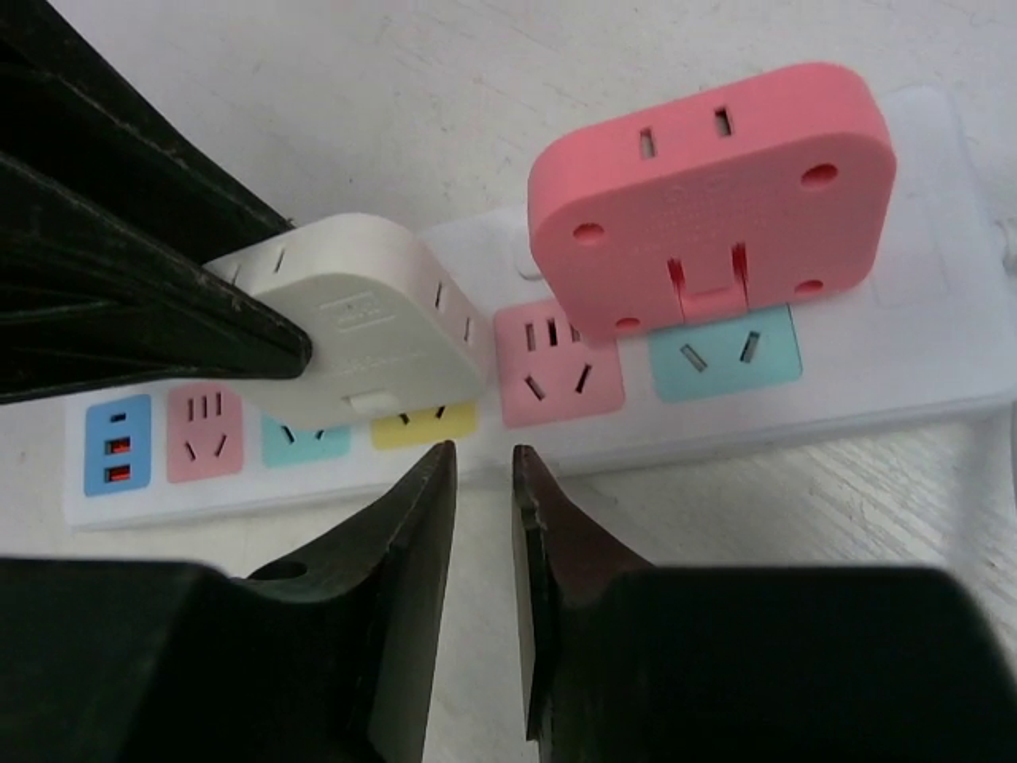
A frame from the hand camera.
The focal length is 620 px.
Q: Scanning the photo bottom row first and moving up, which gets encountered later, the white plug at pixel (401,340) or the pink plug at pixel (715,205)?
A: the pink plug
Q: If the arm must approach the pink plug at pixel (715,205) from the side without crossing over the power strip in the image, should it come from the right or left?
A: left
Q: If the photo were rotated a quarter turn counterclockwise, would the power strip end up nearer the top or bottom?
A: top
Q: Panning a tight window horizontally from the pink plug at pixel (715,205) toward the white plug at pixel (401,340): is that a pan to the right or left?
A: left
